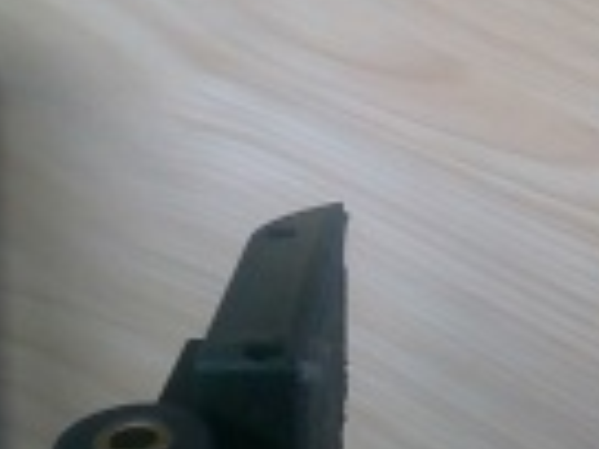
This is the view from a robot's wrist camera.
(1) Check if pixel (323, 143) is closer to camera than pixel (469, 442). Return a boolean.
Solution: false
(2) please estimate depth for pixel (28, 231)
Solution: approximately 22 cm
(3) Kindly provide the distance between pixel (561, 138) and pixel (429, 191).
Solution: approximately 3 cm
